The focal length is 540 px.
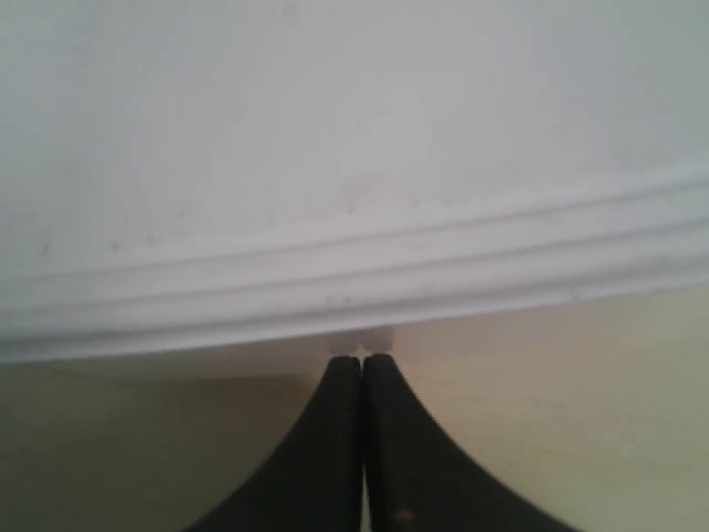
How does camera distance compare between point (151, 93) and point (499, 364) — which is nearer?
point (499, 364)

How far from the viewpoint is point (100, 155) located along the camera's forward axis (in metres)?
0.162

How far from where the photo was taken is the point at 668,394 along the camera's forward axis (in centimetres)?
12.9

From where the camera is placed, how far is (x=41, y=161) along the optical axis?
0.163 metres

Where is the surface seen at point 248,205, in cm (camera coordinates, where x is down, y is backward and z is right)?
(-1.1, -15.5, -3.0)

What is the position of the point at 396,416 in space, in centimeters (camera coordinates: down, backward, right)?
(2.8, -9.0, 0.7)

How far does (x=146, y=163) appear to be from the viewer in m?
0.160

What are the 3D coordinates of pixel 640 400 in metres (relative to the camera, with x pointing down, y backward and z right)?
(0.037, -0.130, 0.068)

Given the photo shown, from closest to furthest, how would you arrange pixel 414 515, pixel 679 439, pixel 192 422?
pixel 414 515, pixel 679 439, pixel 192 422

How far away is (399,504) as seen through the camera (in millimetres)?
66

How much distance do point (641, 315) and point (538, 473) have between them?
0.047 meters

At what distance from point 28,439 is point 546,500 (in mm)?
139

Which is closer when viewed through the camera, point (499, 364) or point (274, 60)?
point (499, 364)

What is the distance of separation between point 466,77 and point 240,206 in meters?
0.074

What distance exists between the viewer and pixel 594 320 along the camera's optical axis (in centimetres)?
13.9

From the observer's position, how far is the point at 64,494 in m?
0.148

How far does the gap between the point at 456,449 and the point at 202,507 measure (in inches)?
3.49

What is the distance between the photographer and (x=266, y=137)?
0.521 feet

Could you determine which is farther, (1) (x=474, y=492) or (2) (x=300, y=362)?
(2) (x=300, y=362)

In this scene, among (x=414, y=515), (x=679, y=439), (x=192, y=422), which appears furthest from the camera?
(x=192, y=422)

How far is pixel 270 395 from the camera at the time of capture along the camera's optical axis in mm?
147

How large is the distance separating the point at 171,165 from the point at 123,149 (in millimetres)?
16

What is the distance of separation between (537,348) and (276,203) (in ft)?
0.263
